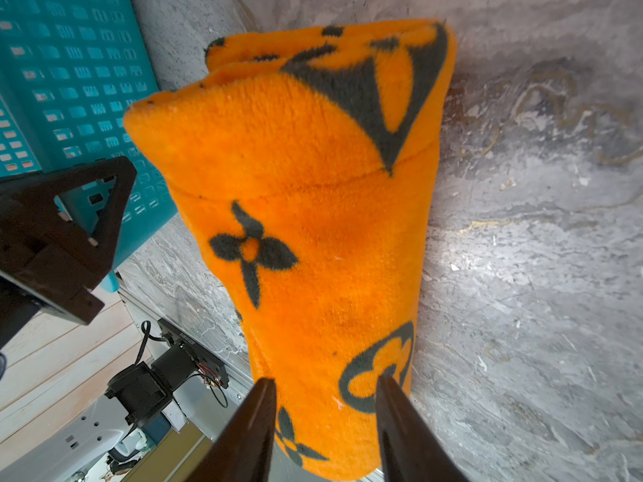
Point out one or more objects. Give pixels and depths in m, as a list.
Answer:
- fabric (312, 209): 0.098 m

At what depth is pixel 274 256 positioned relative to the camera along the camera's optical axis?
0.11m

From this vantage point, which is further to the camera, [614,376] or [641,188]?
[614,376]

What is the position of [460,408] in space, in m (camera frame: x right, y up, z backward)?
(0.110, -0.124, -0.210)

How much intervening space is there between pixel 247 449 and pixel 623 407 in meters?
0.20

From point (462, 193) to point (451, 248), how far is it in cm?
3.2

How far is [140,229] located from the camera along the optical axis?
0.738 feet

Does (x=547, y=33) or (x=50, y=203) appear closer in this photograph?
(x=547, y=33)

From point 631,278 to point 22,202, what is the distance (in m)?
0.29

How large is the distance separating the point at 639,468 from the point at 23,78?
0.41 meters

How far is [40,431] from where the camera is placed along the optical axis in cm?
61.8

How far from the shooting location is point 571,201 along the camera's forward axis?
0.378ft

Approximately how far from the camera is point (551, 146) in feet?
0.36

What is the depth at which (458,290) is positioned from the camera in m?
0.17

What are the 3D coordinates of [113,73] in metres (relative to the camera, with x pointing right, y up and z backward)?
(-0.149, 0.112, -0.198)

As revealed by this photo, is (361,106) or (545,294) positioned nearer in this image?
(361,106)

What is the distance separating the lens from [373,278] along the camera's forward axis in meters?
0.11

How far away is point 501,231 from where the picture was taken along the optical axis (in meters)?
0.14
